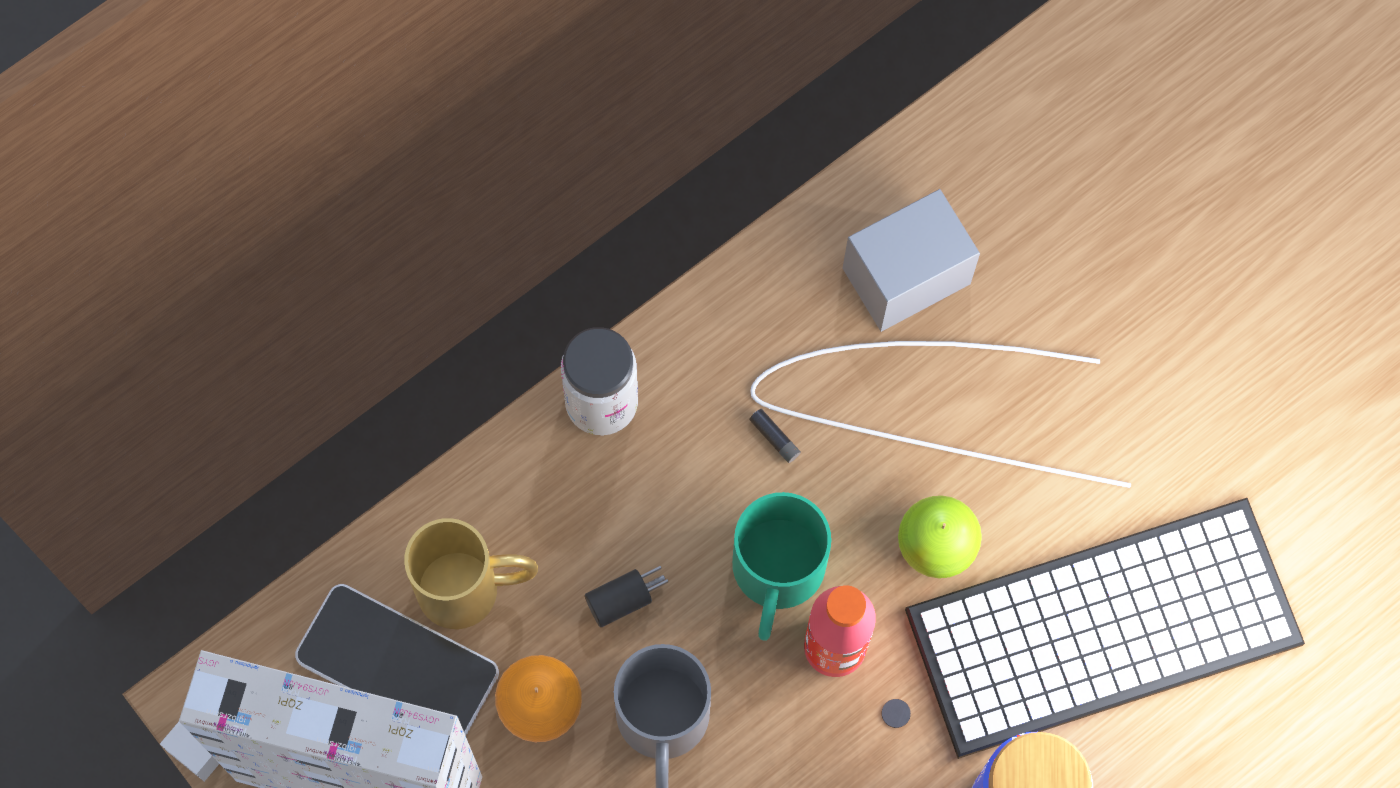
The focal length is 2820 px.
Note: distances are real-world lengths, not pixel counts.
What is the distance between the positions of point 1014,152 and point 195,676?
865 millimetres

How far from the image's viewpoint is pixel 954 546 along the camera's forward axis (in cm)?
227.7

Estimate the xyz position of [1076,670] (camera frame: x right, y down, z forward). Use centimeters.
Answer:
(30.6, 22.5, 229.1)

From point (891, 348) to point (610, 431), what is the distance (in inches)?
9.84

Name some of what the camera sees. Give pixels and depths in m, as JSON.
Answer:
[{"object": "bottle", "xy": [839, 631], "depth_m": 2.180}]

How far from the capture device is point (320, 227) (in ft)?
9.107

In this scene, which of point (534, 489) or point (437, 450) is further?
point (437, 450)

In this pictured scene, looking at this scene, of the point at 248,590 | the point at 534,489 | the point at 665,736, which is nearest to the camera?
the point at 665,736

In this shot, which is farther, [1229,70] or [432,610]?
[1229,70]

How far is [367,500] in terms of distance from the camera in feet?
10.868

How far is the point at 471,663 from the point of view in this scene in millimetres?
2297

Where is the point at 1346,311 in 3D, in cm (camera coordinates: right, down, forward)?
(55.1, -7.0, 240.0)

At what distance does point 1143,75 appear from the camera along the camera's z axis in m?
2.461

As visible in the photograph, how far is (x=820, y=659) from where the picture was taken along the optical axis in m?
2.258

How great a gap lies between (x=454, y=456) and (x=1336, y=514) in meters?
0.738

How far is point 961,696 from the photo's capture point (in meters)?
2.287

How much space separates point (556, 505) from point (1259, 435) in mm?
593

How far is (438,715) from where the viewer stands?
2012mm
